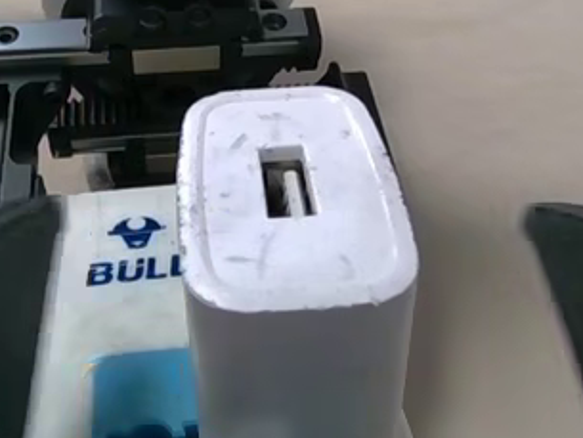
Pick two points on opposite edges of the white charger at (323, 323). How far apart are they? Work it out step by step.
True span ≈ 2.6 cm
Endpoints: (191, 336), (411, 316)
Apparent span = √((411 − 191)² + (336 − 316)²) = 221 px
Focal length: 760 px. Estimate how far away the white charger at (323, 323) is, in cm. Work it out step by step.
Distance = focal length × true span / apparent span = 760 × 2.6 / 221 = 8.9 cm
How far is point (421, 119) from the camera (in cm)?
27.7
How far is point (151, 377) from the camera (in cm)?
12.2
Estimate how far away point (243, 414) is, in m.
0.091
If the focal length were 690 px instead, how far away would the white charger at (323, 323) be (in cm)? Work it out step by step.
Distance = focal length × true span / apparent span = 690 × 2.6 / 221 = 8.1 cm
